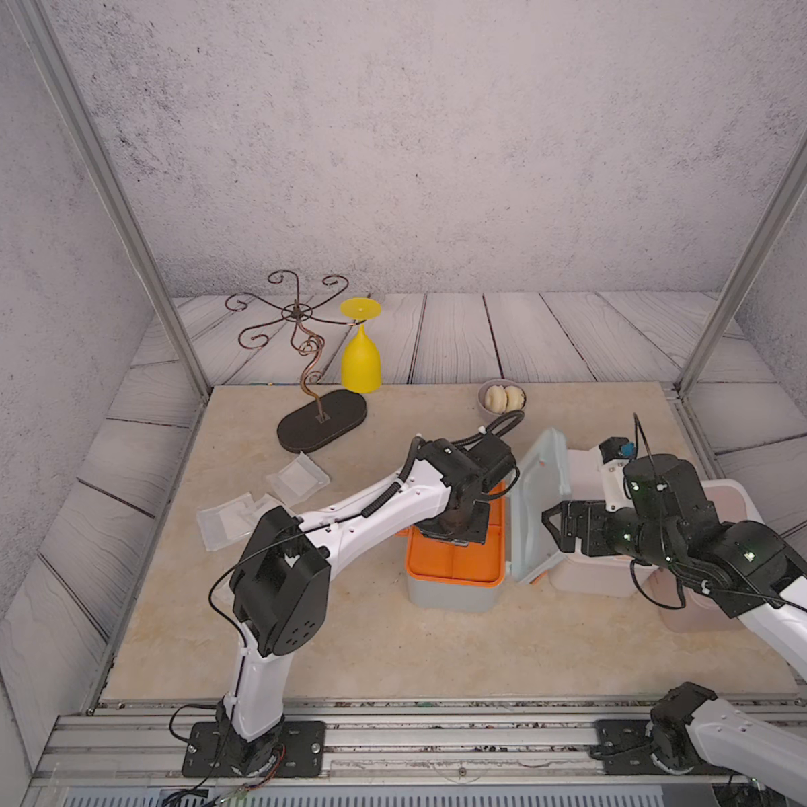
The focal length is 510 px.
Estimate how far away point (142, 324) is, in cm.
102.6
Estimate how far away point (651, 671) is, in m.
0.821
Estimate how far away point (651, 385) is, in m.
1.251
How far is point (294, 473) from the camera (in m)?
1.068
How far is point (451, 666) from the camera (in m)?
0.829
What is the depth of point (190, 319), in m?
1.122
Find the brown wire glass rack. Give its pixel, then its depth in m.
(305, 423), 1.150 m
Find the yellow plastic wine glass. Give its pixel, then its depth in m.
(361, 356), 0.965 m
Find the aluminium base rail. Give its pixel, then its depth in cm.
(428, 743), 76.2 cm
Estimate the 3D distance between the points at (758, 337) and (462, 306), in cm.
59.5
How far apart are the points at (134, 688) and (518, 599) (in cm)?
64.3
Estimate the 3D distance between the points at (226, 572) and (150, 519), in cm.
68.5
